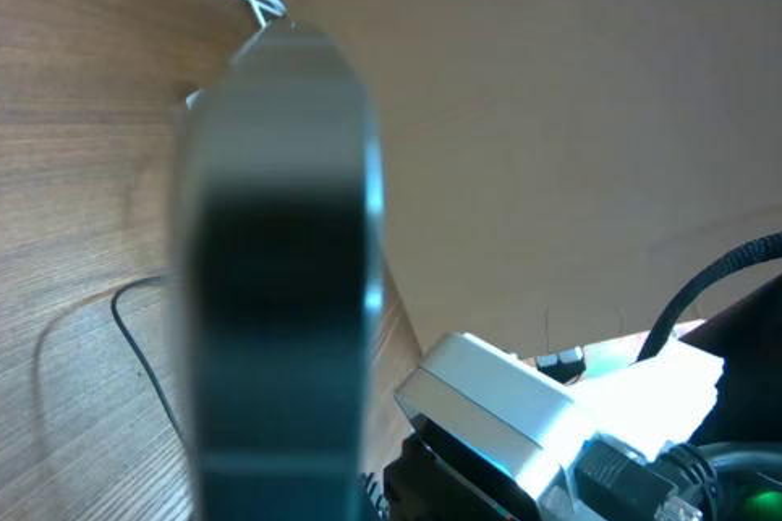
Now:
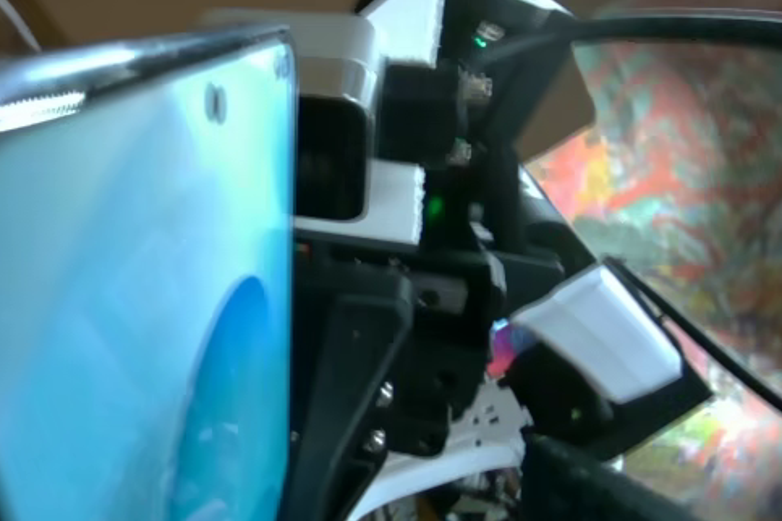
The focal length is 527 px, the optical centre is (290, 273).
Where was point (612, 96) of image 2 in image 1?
out of view
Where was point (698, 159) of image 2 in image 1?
out of view
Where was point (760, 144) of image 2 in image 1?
out of view
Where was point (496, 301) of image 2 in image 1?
moved
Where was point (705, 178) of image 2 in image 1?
out of view
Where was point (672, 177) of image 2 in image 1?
out of view
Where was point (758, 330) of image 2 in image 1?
out of view
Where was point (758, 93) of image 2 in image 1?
out of view
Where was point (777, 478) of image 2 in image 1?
out of view
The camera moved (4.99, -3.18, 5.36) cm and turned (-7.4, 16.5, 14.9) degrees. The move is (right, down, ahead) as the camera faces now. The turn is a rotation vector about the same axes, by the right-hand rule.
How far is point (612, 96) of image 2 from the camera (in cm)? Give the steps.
Match in image 1: out of view, so can't triangulate
Depth by eye: about 223.0 cm
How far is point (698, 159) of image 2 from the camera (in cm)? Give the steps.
Match in image 1: out of view, so can't triangulate
Depth by eye: about 231.0 cm
